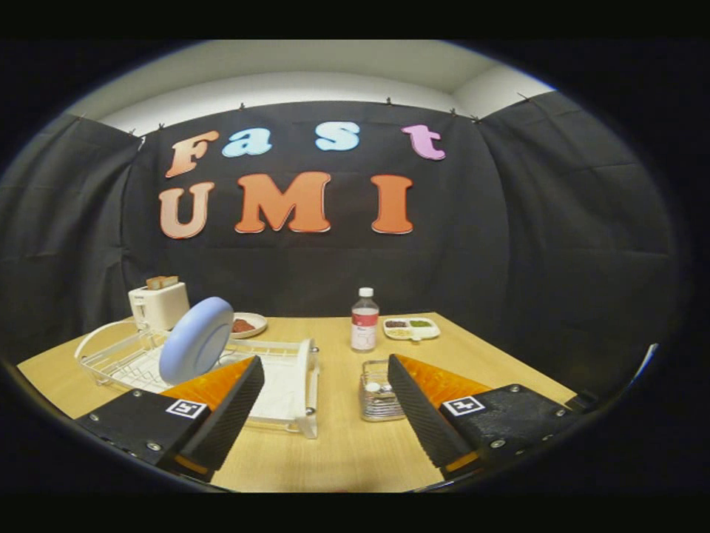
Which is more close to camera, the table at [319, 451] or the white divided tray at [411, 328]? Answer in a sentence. Comparing how far the table at [319, 451] and the white divided tray at [411, 328] are from the camera, the nearer is the table.
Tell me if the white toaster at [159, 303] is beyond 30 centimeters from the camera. Yes
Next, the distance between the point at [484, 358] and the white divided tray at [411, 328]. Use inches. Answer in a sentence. The Euclidean distance from the point at [484, 358] to the white divided tray at [411, 328] measures 9.6 inches.
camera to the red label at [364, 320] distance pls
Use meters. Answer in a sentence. Seen from the camera, the red label at [364, 320] lies at a depth of 0.512 meters.
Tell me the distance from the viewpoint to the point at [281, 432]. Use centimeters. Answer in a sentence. From the viewpoint of this photo, the point at [281, 432] is 23.9 centimeters away.
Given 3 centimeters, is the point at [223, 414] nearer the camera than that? No
